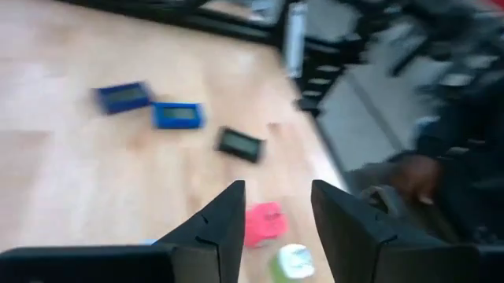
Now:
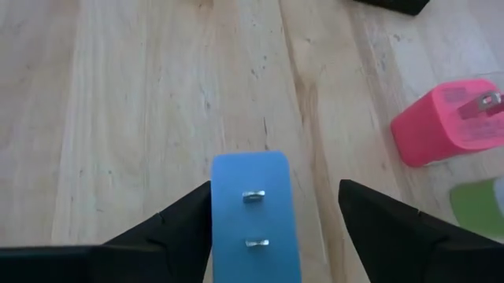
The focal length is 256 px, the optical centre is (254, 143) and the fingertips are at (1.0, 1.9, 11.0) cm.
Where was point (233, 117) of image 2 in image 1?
[148, 220]
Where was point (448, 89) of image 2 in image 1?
[260, 206]
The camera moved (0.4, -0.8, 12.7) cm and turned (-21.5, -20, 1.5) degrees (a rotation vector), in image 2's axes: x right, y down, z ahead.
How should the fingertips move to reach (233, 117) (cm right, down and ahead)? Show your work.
Same point in image 1: (148, 220)
Lens distortion: small
Corrected for the turn = (148, 220) rotated by (21.5, 20, -1.5) degrees = (246, 120)
Parallax in x = 246 - 233 = 13 px
Pixels from centre = 246 - 254 = -8 px
Depth = (focal length × move right - pixels from centre × move ahead) / parallax = (256 × 0.4 - (-8) × 12.7) / 13 = (102.4 - (-101.6)) / 13 = 204 / 13 = 15.7 cm
Right of the camera = (x - centre x) × depth / focal length = (233 - 254) × 15.7 / 256 = -1.3 cm
Down from the camera = (y - centre y) × depth / focal length = (117 - 143) × 15.7 / 256 = -1.6 cm
Offset = (right, down, depth) - fingertips = (-1.3, -1.6, 15.7) - (1.0, 1.9, 11.0) = (-2.3, -3.5, 4.7) cm
Would closing now pinch that exact spot? no
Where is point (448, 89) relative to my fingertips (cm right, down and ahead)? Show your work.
Same point in image 1: (260, 206)
Lens distortion: small
Corrected for the turn = (260, 206) rotated by (21.5, 20, -1.5) degrees = (354, 107)
Parallax in x = 354 - 448 = -94 px
Pixels from centre = 354 - 254 = 100 px
Depth = (focal length × move right - pixels from centre × move ahead) / parallax = (256 × 0.4 - 100 × 12.7) / (-94) = (102.4 - 1270) / (-94) = -1167.6 / (-94) = 12.4 cm
Right of the camera ≈ 9.6 cm
Down from the camera ≈ -2.7 cm
Offset = (right, down, depth) - fingertips = (9.6, -2.7, 12.4) - (1.0, 1.9, 11.0) = (8.6, -4.6, 1.4) cm
Would closing now pinch that exact spot? no
